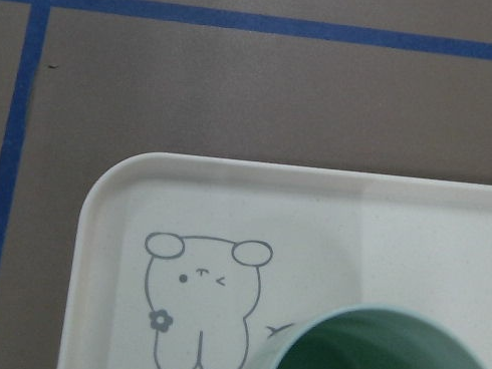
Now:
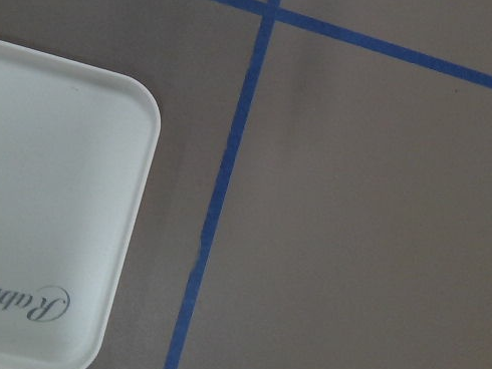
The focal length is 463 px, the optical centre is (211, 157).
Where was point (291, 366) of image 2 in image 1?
out of view
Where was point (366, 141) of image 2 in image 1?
out of view
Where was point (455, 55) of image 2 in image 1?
out of view
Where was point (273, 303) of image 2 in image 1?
out of view
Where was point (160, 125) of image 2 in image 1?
out of view
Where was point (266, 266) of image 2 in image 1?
out of view
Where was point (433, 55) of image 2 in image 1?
out of view
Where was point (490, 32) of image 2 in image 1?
out of view
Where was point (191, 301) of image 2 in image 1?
out of view
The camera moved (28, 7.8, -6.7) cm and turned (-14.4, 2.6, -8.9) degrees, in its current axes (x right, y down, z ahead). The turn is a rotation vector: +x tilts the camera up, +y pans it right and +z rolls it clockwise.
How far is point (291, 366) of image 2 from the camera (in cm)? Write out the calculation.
In image 1: out of view, so can't triangulate
Depth by eye ≈ 35.6 cm
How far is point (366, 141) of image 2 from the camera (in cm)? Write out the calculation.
In image 1: out of view, so can't triangulate
Depth by eye ≈ 35.4 cm
